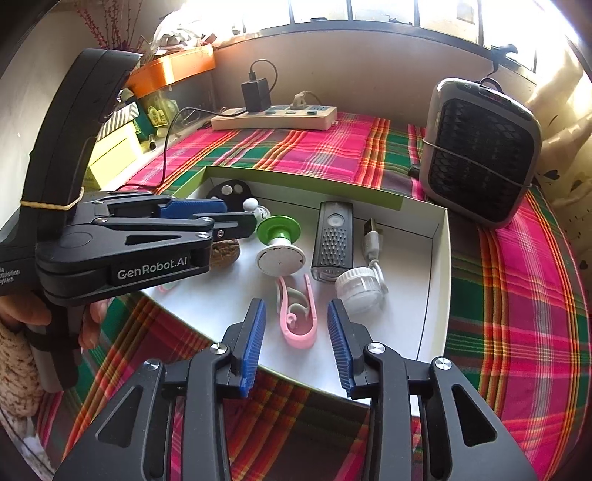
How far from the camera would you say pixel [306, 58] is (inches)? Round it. 15 in
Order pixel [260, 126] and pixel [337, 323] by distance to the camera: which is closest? pixel [337, 323]
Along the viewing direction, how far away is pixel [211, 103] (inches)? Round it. 20 in
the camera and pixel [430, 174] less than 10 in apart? yep
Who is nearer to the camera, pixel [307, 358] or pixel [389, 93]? pixel [307, 358]
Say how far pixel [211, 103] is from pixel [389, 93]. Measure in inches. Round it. 19 in
